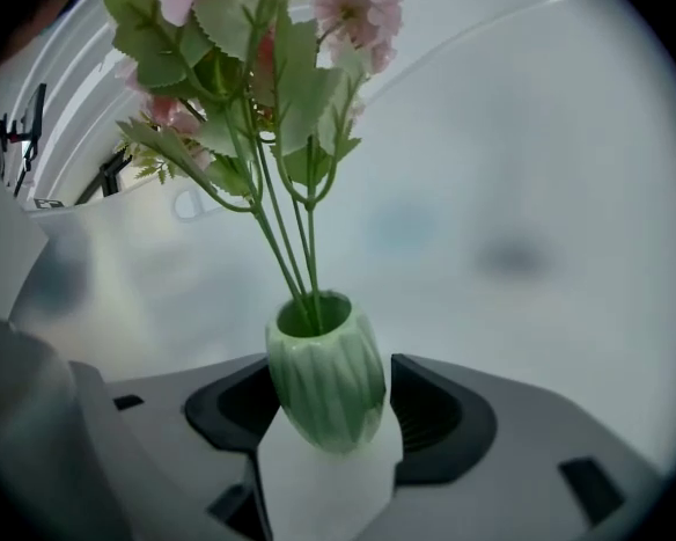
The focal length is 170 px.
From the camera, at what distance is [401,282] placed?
1.282 feet

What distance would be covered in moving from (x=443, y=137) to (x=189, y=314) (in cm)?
95.3

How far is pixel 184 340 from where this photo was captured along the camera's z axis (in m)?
0.417

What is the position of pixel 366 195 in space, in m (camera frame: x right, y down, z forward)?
(0.086, -0.225, 0.498)

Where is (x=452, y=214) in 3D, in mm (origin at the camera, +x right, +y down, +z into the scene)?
(310, -150, 418)

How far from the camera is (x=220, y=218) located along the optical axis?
1.818 ft

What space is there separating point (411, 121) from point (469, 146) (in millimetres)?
254

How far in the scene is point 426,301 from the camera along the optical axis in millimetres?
360

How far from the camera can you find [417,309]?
0.357 m

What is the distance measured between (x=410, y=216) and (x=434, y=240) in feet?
0.320

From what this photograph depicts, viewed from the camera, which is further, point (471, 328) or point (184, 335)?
point (184, 335)

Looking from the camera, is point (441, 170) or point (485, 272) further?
point (441, 170)

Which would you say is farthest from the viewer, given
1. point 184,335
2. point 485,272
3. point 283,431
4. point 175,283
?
point 175,283

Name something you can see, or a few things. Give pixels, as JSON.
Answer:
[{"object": "small ribbed green vase", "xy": [325, 379]}]

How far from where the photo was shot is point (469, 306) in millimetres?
336

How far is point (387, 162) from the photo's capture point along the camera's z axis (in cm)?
50.4

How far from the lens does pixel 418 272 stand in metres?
0.393

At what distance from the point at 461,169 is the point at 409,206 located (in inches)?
7.49
